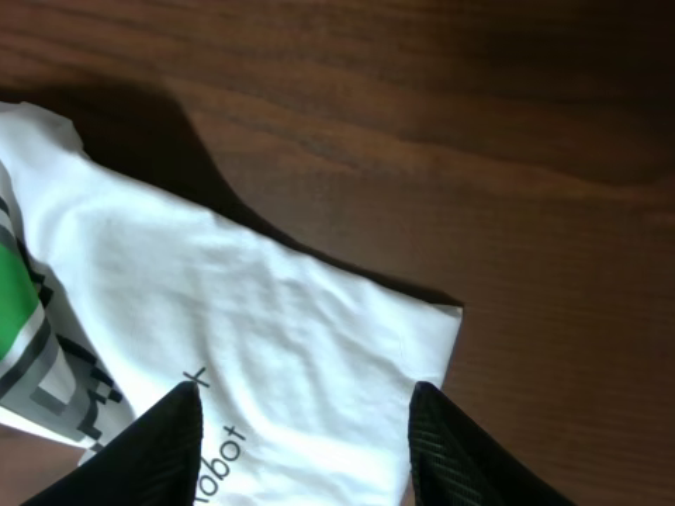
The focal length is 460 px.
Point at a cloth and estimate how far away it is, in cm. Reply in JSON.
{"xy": [63, 290], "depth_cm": 23.2}
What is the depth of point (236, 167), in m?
0.238
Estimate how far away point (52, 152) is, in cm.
21.6
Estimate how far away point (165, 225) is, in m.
0.233
